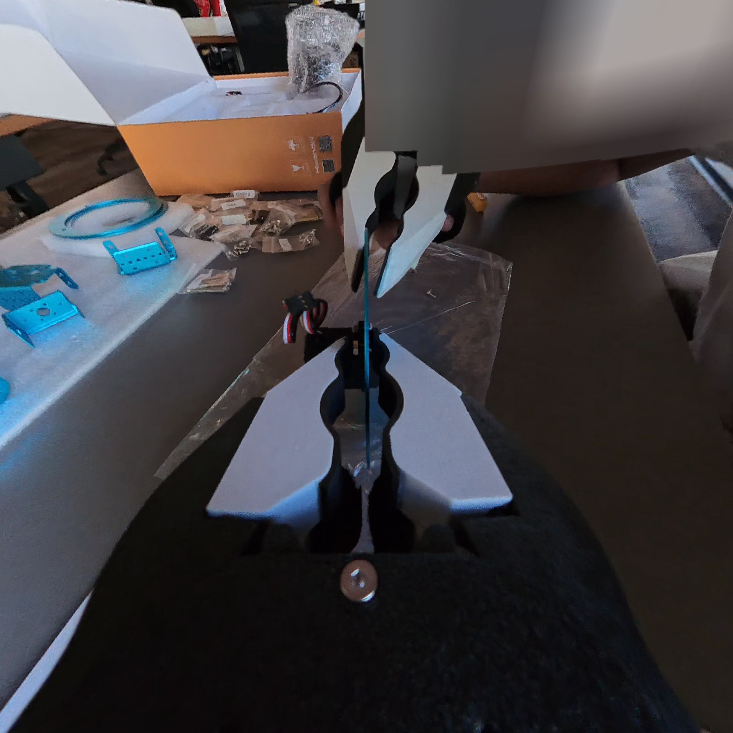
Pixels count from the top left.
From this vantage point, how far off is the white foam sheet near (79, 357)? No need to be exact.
248 millimeters
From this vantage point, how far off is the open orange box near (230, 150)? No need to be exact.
400 millimeters
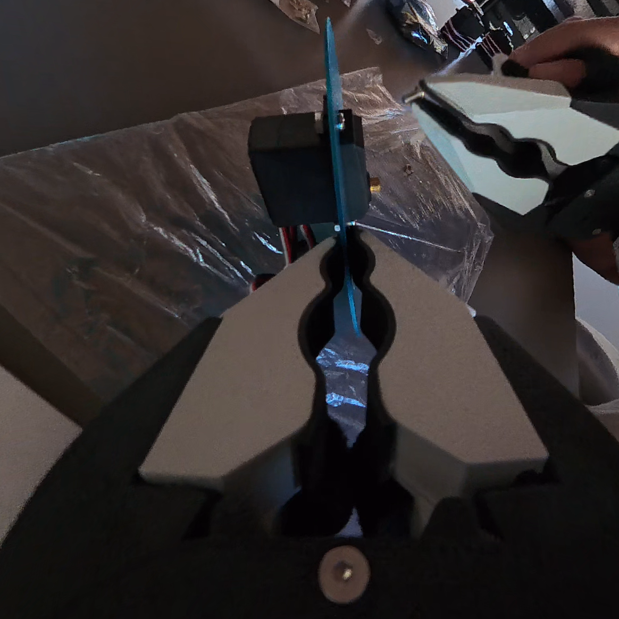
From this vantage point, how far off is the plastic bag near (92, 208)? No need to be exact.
152 millimeters
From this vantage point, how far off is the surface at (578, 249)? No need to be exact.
422 millimeters
